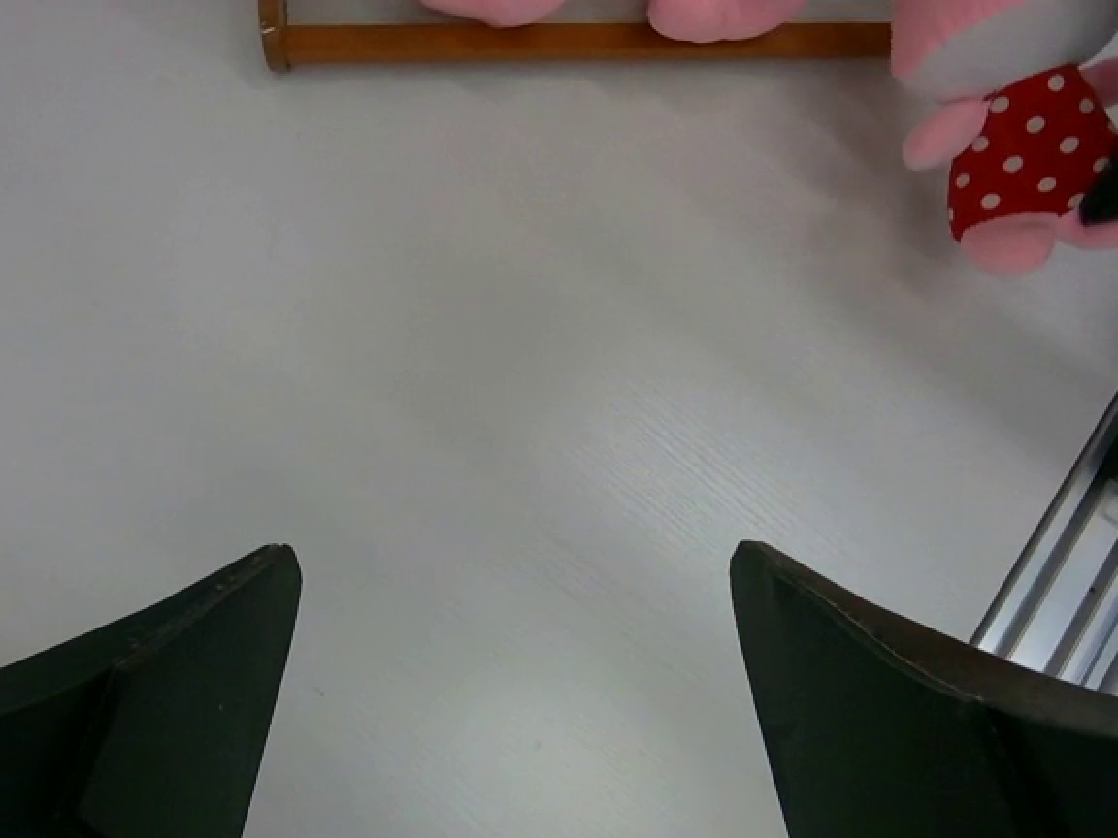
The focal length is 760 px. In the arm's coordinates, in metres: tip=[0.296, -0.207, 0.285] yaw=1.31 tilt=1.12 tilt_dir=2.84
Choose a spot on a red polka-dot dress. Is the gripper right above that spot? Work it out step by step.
Red polka-dot dress: at (1047, 140)
Going straight down, the gripper lands at: (477, 622)
Offset right in the image ≈ 0.288 m
Offset up in the image ≈ 0.237 m
Image right, in the arm's axes = (cos(yaw), sin(yaw)) = (cos(1.31), sin(1.31)) = (0.258, 0.966)
Image up, in the arm's axes = (-sin(yaw), cos(yaw)) = (-0.966, 0.258)
Move = offset right × image right + offset up × image up = 0.288 × (0.258, 0.966) + 0.237 × (-0.966, 0.258) = (-0.155, 0.339) m
Goal = tip + move = (0.296, -0.207) + (-0.155, 0.339) = (0.141, 0.132) m
Length of the move = √((-0.155)² + 0.339²) = 0.373 m
Lined up (within 0.02 m)? 0.373 ≥ 0.02, so no
